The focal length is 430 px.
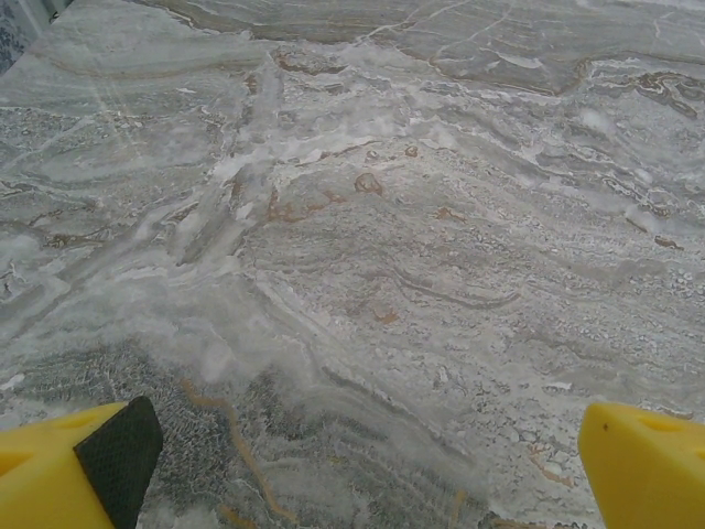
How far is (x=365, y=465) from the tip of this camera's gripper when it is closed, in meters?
0.055

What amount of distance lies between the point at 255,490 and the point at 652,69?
1.087ft

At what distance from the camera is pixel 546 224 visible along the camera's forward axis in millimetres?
200

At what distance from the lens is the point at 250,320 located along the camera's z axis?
0.171m

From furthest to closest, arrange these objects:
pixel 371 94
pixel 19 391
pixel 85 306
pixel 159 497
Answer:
pixel 371 94 > pixel 85 306 > pixel 19 391 > pixel 159 497

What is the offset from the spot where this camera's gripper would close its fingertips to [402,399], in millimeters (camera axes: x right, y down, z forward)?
(14, 12, 59)

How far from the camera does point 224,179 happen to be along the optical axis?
8.61 inches

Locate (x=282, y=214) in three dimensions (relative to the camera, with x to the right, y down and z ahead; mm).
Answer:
(-36, -24, 204)

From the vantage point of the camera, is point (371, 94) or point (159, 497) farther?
point (371, 94)

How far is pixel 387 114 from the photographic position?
0.250 metres

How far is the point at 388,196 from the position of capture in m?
0.210

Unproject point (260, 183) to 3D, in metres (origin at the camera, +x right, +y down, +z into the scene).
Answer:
(-0.049, -0.041, 0.217)

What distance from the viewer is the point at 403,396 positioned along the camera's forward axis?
0.153 meters

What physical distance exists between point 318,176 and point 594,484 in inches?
6.82

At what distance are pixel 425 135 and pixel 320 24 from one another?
0.146 m

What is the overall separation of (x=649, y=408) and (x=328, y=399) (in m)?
0.112

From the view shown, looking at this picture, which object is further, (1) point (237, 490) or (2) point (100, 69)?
(2) point (100, 69)

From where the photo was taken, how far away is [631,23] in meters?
0.316

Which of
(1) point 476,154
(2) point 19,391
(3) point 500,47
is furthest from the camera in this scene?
(3) point 500,47

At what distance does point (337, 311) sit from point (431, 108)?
0.146 meters

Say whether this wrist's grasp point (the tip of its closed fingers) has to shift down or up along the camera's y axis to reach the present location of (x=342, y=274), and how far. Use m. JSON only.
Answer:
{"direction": "up", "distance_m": 0.031}

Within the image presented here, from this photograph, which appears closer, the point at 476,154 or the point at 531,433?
the point at 531,433

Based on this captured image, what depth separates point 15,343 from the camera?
0.165 meters

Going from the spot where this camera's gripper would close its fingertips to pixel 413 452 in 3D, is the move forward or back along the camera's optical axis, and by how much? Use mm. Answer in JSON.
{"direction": "forward", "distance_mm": 49}

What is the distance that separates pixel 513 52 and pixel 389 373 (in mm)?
247

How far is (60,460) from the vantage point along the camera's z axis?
0.221ft

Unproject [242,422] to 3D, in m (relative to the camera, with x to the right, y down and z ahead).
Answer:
(-0.039, 0.054, 0.148)
